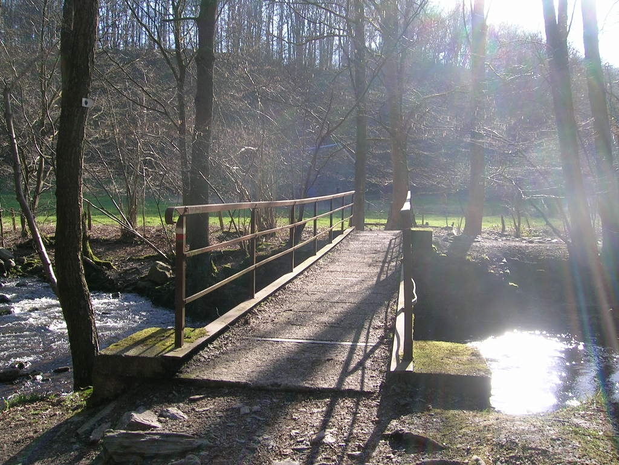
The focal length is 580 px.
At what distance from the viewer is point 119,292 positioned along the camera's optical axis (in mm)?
15242

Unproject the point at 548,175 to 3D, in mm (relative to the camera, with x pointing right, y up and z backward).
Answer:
(7021, 1660, -16922)

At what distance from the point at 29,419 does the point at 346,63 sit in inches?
753

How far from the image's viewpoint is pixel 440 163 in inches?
917

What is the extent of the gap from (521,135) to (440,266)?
7349 mm

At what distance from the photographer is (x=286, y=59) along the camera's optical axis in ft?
63.1

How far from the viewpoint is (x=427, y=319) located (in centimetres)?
1148

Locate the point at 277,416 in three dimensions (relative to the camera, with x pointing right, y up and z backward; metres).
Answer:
(-0.20, -1.16, -3.66)

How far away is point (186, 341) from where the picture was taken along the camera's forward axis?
15.0 feet

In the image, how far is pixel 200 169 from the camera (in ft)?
41.7

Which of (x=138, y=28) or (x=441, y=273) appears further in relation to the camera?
(x=138, y=28)

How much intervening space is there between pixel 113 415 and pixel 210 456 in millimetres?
990

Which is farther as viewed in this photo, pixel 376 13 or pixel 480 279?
pixel 376 13

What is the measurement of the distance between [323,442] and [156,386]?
4.62ft

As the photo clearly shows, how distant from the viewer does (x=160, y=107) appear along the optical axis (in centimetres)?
1552

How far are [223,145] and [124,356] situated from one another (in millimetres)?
11210

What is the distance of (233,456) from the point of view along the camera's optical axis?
3.17 meters

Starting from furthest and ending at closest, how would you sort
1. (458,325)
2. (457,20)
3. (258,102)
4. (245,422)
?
(457,20), (258,102), (458,325), (245,422)

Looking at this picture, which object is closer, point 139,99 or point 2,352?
point 2,352

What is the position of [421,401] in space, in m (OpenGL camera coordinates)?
(0.74, -1.12, -3.81)

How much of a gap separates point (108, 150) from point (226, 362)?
15.1 meters

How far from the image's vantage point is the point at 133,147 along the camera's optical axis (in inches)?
658

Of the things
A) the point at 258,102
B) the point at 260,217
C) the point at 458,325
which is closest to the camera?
the point at 458,325
